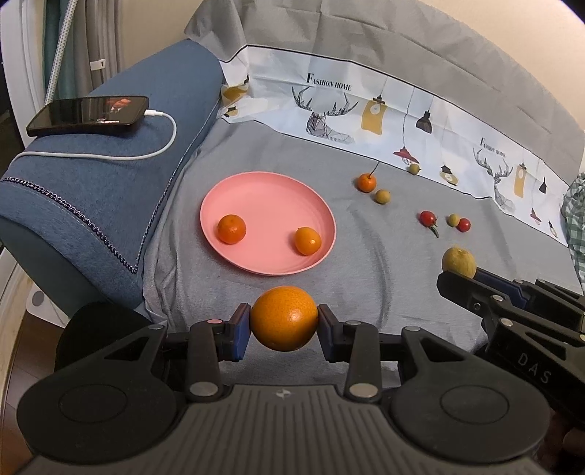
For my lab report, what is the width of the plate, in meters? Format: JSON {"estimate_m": 0.202}
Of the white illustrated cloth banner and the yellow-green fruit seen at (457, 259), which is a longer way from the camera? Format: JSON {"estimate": "white illustrated cloth banner"}
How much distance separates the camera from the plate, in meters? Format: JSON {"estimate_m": 0.439}
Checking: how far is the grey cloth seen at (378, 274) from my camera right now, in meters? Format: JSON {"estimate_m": 0.399}
